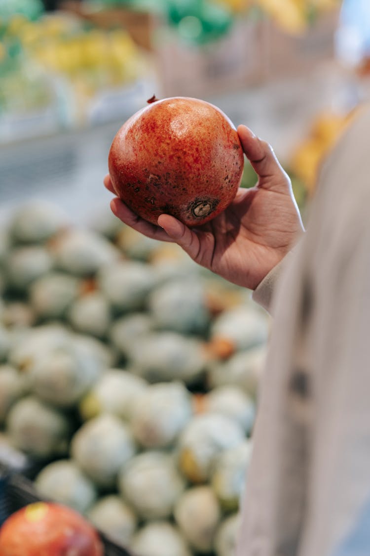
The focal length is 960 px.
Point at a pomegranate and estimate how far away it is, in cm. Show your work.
Position in the image: (177, 160)
Endpoints: (108, 163), (243, 158)
Span in the image = √((243 - 108)² + (163 - 158)²) = 135 px
Real span ≈ 10.0 cm
Depth = focal length · real span / span in the image = 960 · 10.0 / 135 = 71.1 cm
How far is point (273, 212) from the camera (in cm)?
79.6
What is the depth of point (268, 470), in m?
0.538
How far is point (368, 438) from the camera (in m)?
0.494
